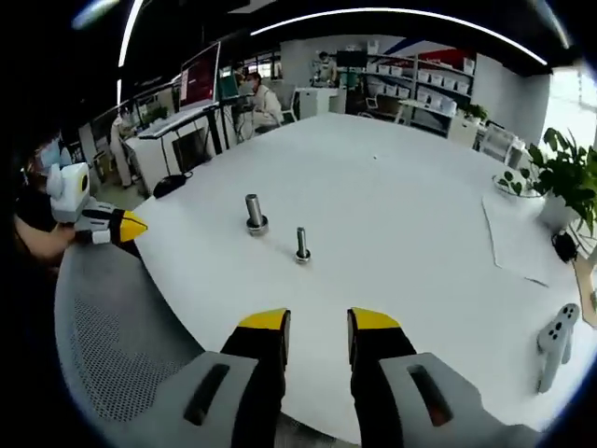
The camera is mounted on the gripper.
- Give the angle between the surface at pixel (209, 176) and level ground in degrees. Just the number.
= 0
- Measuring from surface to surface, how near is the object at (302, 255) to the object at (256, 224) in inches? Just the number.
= 3
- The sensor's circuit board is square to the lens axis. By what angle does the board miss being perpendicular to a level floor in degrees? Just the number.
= 42
